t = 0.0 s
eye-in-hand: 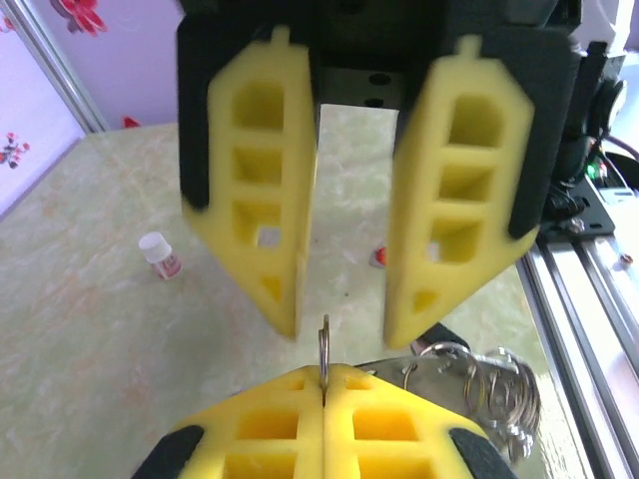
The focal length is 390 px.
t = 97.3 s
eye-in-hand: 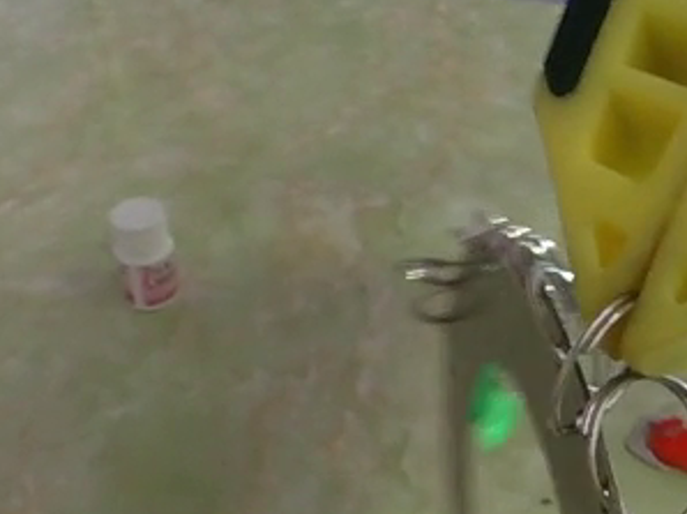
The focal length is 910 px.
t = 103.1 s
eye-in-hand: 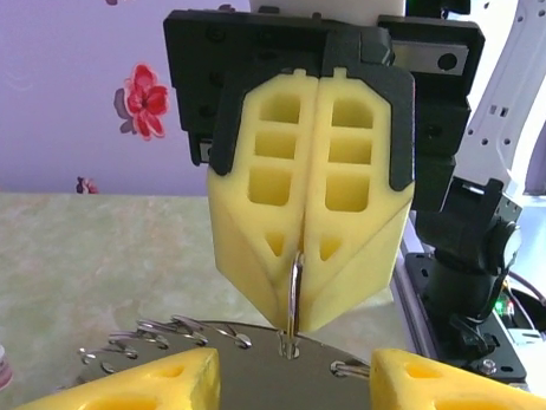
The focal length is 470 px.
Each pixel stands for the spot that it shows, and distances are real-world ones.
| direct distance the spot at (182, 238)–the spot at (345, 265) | 539 mm |
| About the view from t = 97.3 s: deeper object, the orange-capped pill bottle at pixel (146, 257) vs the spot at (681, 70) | The orange-capped pill bottle at pixel (146, 257) |
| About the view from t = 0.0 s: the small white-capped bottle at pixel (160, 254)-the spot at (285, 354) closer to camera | The spot at (285, 354) |
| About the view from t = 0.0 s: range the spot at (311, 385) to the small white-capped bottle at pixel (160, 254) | 378 mm |
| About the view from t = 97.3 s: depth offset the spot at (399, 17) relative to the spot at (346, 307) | 229 mm |
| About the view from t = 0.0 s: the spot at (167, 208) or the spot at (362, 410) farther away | The spot at (167, 208) |
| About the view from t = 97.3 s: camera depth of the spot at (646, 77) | 125 mm |
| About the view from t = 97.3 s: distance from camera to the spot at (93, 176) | 528 mm |
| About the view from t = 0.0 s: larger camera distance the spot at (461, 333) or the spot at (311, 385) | The spot at (461, 333) |
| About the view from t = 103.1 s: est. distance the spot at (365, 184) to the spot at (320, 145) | 15 mm |
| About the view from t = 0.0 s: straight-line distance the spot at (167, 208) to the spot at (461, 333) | 413 mm |
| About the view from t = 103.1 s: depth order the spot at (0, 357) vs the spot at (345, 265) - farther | The spot at (0, 357) |
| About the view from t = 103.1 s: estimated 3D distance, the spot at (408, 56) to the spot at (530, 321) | 427 mm |
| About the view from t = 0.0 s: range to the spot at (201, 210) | 83 mm |
